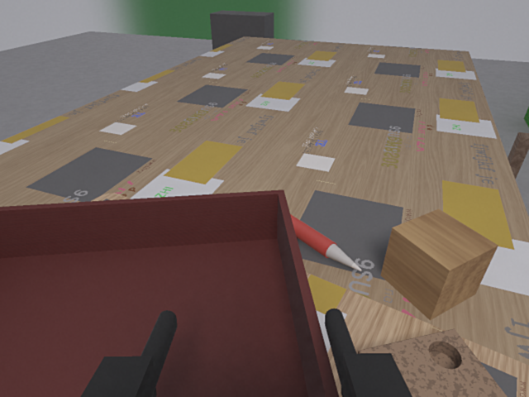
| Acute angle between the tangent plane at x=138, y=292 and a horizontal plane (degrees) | 0 |
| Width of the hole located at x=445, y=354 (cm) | 1.8 |
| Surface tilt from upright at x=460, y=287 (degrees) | 0 |
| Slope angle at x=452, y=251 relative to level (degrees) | 0 |
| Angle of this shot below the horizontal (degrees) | 34 |
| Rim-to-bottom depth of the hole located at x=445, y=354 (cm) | 1.1 |
